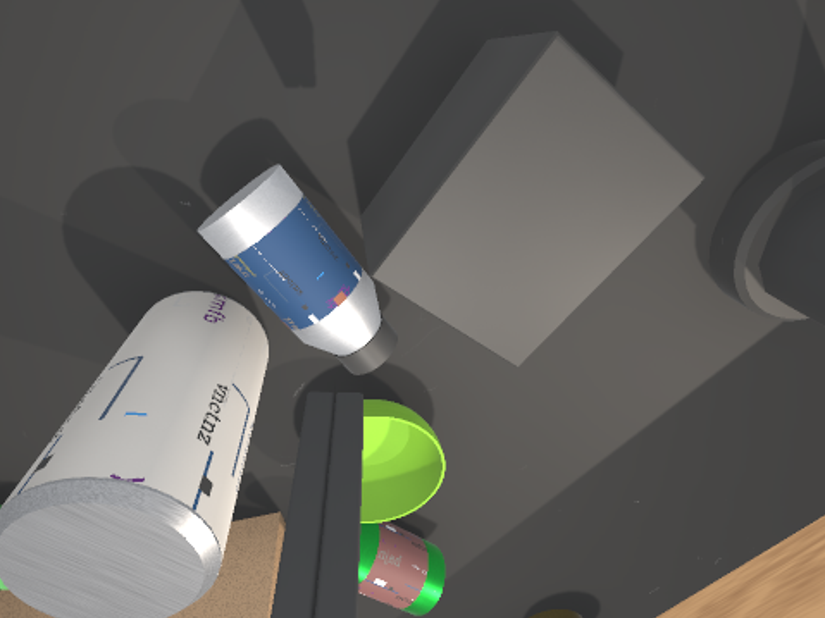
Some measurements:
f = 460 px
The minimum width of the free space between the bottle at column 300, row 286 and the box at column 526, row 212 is 0.011 m.
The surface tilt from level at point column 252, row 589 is 90 deg.
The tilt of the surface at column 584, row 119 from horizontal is 0 deg.
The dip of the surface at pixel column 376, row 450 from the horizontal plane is 0 deg.
